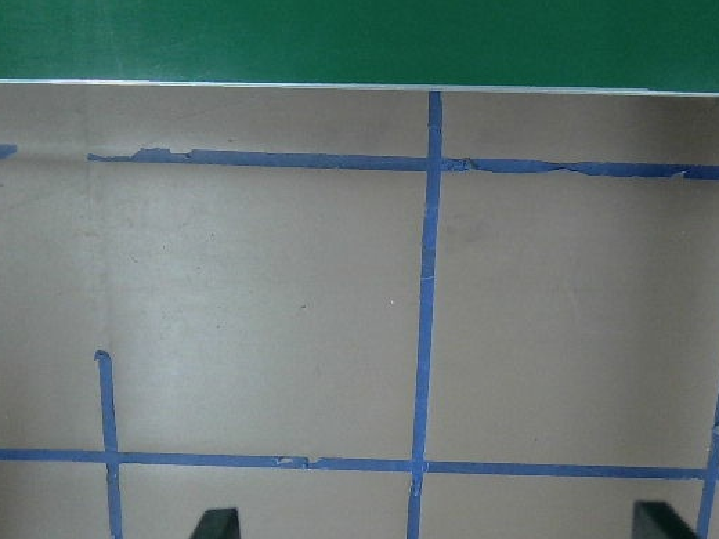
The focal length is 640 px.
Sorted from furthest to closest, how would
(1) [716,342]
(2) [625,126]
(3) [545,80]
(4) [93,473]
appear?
(4) [93,473]
(1) [716,342]
(2) [625,126]
(3) [545,80]

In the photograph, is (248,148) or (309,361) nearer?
(248,148)

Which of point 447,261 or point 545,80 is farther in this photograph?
point 447,261

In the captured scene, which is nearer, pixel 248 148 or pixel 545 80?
pixel 545 80

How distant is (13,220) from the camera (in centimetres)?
48.3

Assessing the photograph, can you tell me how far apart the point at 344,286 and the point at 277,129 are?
0.124 metres

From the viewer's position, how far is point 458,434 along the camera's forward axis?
50.1cm

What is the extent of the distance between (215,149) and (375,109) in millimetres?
118

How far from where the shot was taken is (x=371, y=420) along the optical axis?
0.503 m

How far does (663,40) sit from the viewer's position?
0.367 metres

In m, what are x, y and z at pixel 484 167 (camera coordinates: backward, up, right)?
(-0.458, 0.073, 0.090)

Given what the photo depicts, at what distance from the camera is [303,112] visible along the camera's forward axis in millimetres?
457

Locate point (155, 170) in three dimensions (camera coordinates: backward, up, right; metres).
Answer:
(-0.470, 0.071, -0.147)

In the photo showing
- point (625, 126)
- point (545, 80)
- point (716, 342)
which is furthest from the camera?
point (716, 342)

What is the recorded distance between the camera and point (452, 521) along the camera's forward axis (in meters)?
0.517

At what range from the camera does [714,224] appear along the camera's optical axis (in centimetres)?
45.8

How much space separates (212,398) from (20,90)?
262 millimetres

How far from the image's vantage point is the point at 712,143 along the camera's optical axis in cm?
44.6

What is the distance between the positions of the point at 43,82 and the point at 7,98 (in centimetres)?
9.7

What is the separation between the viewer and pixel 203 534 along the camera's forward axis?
13.1 cm

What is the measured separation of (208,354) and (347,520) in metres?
0.178

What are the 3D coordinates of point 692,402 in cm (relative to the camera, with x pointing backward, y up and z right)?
(-48.7, -10.5, 26.0)

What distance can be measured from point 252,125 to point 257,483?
282 millimetres
